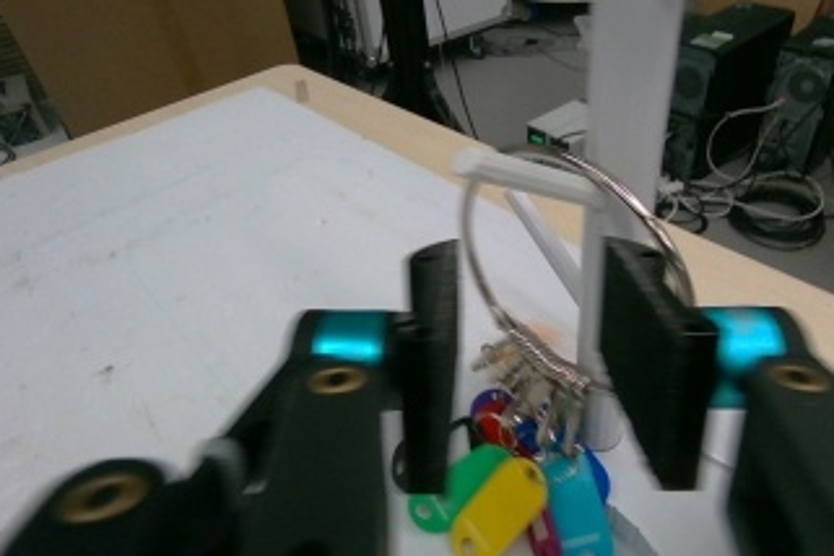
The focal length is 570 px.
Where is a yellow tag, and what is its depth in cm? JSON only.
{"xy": [505, 507], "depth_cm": 19.6}
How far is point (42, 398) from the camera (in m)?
0.292
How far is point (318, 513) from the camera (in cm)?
5.1
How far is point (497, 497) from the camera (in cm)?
19.6
